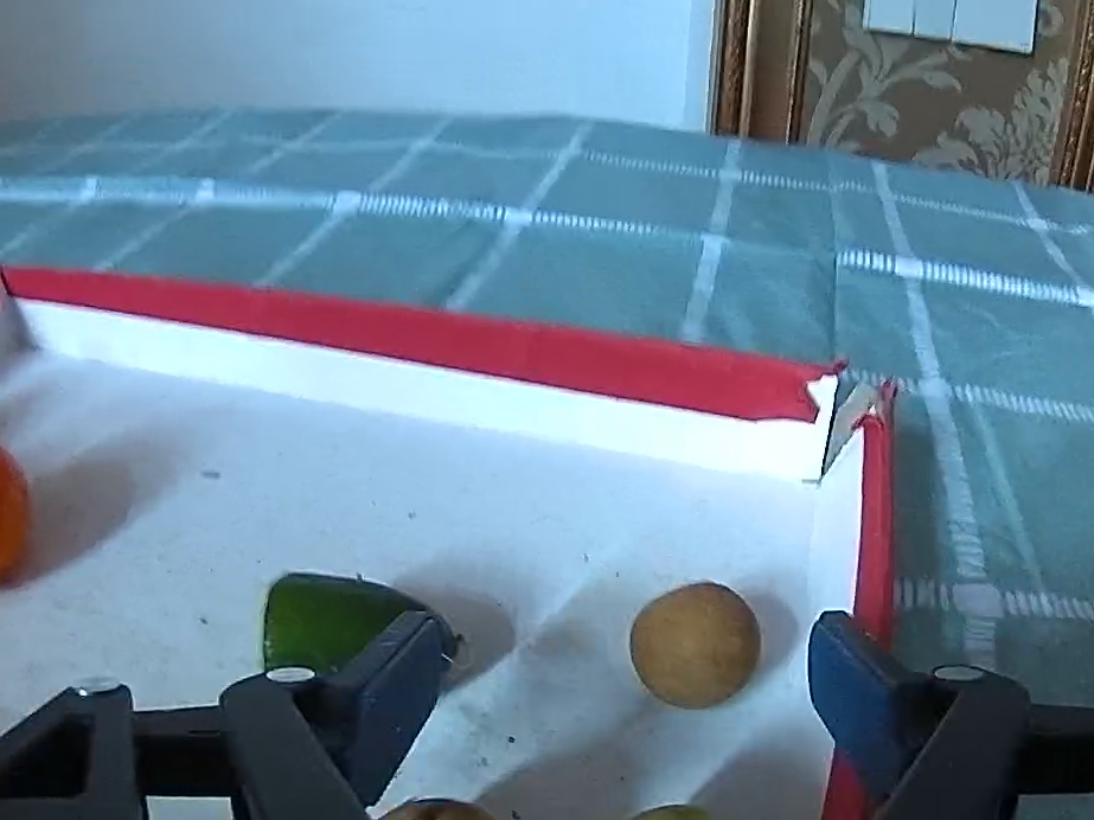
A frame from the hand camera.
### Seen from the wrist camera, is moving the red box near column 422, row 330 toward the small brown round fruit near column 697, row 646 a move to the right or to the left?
right

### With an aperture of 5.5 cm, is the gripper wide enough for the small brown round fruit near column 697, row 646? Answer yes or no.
yes

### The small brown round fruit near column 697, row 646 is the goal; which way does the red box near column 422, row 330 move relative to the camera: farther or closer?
closer

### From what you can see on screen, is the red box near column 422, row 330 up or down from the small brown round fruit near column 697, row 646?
up

